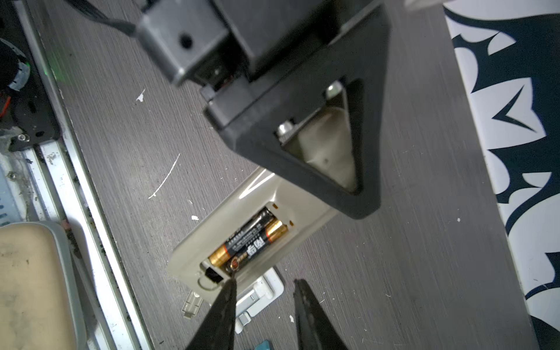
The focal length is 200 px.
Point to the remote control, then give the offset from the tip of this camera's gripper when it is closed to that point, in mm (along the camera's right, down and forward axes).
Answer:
(257, 191), offset (-4, -43, 10)

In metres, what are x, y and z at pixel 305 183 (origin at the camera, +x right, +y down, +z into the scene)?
(0.017, 0.003, 0.088)

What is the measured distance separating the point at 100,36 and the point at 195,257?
1.210 feet

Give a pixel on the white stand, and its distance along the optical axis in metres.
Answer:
(271, 286), 0.318 metres

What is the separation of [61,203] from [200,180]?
19.4 centimetres

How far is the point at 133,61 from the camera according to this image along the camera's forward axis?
0.992 feet

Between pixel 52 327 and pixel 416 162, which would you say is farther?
pixel 416 162

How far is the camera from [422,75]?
15.66 inches

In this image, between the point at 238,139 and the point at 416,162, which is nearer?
the point at 238,139

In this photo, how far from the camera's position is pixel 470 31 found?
1.344 ft

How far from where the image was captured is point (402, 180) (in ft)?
1.26

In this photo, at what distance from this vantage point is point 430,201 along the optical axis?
39.4 centimetres

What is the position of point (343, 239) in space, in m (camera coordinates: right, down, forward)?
(0.138, 0.108, 0.358)

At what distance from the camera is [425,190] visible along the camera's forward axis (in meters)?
0.39

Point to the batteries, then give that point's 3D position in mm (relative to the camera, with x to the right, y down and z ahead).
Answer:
(249, 238), at (-10, 33, 113)

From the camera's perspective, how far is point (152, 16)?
44 millimetres

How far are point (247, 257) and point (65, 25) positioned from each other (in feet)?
1.37

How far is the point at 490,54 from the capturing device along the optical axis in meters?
0.39

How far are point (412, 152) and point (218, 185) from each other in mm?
380

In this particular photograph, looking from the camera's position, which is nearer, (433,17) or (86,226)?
(86,226)
